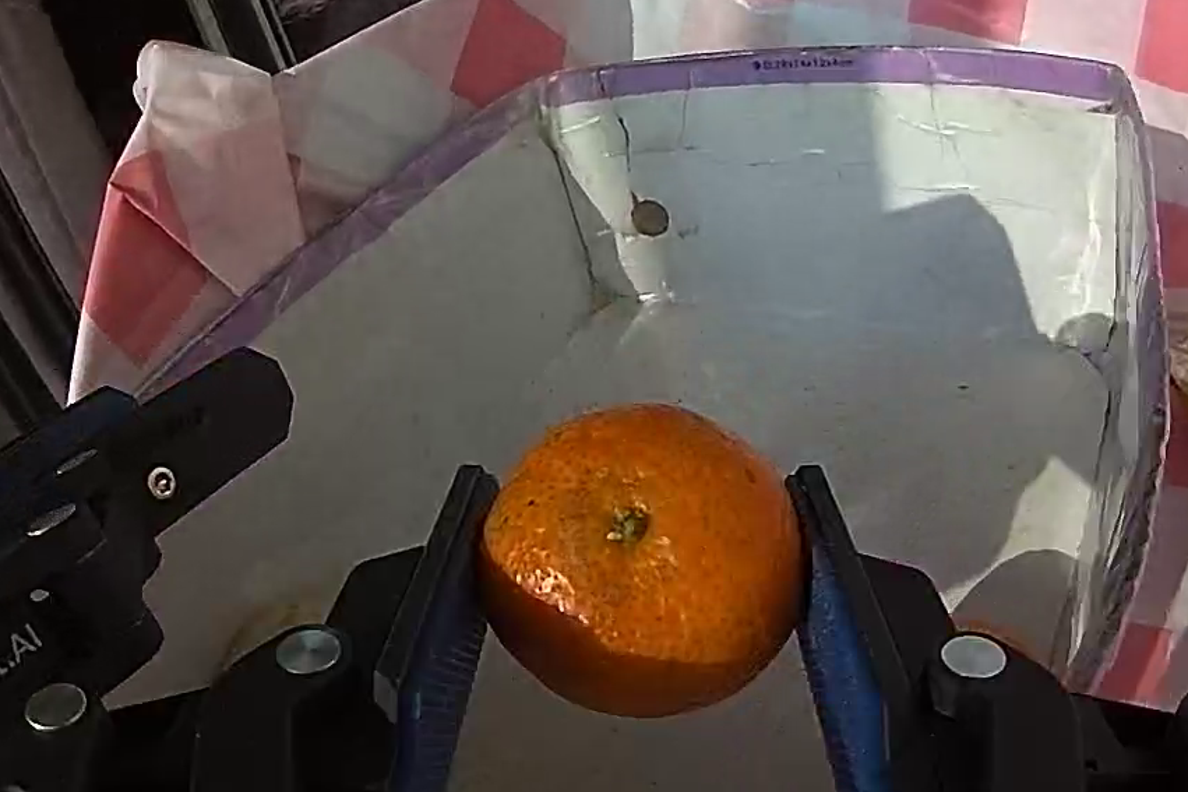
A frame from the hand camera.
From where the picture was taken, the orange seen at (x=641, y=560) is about 4 inches away.
